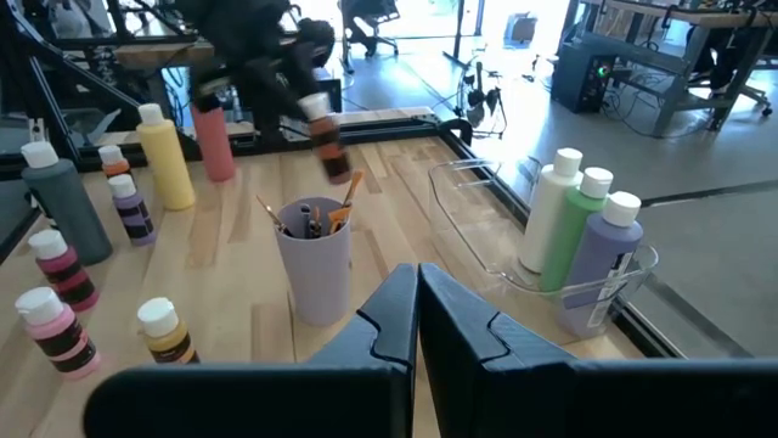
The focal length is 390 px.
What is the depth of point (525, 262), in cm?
52.2
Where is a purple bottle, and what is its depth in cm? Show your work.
Pixel: (128, 200)
Opposite edges: (118, 176), (146, 243)
Apparent size = √((146 - 118)² + (243 - 176)²) = 73 px
Physical size ≈ 10.0 cm
Depth = focal length · physical size / apparent size = 390 · 10.0 / 73 = 53.4 cm
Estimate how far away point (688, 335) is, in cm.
143.6
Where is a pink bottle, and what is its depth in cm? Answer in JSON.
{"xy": [55, 330], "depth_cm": 35.2}
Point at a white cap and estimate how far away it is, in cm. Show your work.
Pixel: (39, 304)
Opposite edges: (28, 291), (50, 322)
Apparent size = √((50 - 28)² + (322 - 291)²) = 38 px
Physical size ≈ 3.2 cm
Depth = focal length · physical size / apparent size = 390 · 3.2 / 38 = 32.8 cm
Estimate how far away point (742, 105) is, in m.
3.45
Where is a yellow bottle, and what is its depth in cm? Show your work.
Pixel: (158, 134)
Opposite edges: (148, 104), (181, 210)
Apparent size = √((181 - 148)² + (210 - 104)²) = 111 px
Physical size ≈ 16.5 cm
Depth = focal length · physical size / apparent size = 390 · 16.5 / 111 = 58.0 cm
